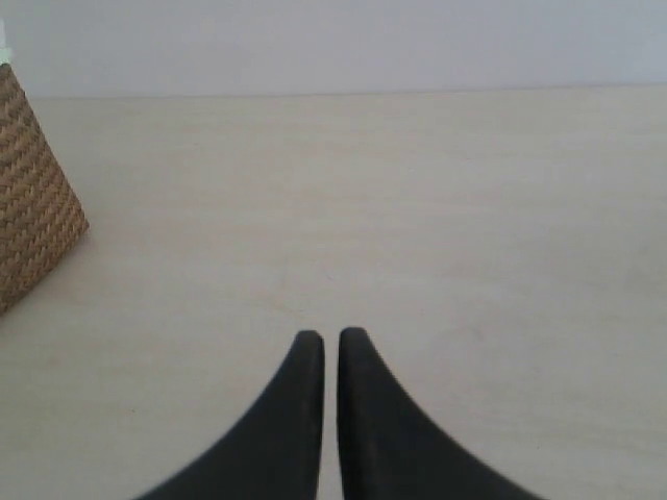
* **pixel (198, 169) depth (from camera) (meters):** 0.560
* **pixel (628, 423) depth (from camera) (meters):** 0.278
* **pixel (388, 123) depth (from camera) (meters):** 0.596
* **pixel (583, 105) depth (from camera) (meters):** 0.574
